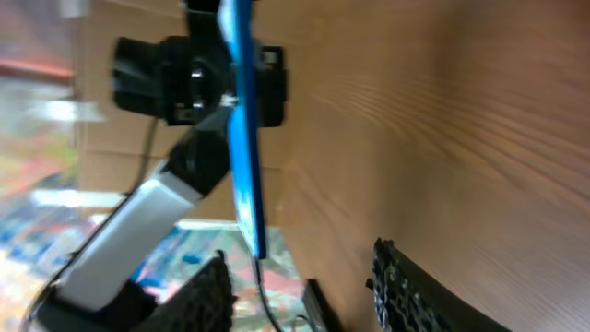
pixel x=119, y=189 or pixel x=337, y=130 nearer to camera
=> Looks like pixel x=337, y=130.
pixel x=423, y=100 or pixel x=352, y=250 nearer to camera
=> Looks like pixel x=423, y=100.
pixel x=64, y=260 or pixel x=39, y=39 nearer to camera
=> Looks like pixel x=39, y=39.
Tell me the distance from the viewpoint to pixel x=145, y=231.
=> Looks like 0.32 metres.
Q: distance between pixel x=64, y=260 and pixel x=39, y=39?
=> roughly 0.63 metres
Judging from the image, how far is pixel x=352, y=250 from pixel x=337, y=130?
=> Best guess: 0.26 metres.
